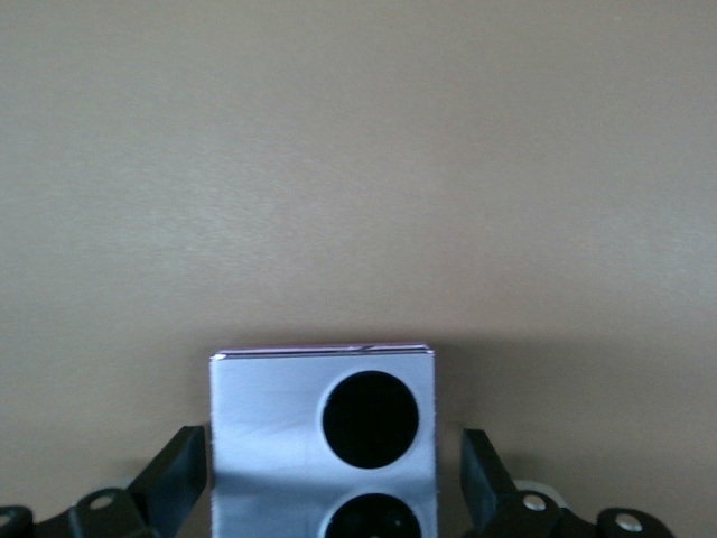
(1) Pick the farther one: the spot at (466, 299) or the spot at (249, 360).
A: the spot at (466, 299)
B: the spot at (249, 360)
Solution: A
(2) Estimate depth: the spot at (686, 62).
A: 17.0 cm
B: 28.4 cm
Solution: A
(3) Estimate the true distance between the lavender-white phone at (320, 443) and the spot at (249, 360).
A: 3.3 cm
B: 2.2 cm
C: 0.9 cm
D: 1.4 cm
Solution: A
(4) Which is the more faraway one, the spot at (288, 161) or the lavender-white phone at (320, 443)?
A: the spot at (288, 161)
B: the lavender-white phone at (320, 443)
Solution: A
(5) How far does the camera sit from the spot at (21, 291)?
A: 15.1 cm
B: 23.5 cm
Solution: A
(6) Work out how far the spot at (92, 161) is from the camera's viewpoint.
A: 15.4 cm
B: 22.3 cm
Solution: A
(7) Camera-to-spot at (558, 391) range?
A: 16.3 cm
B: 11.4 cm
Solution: A
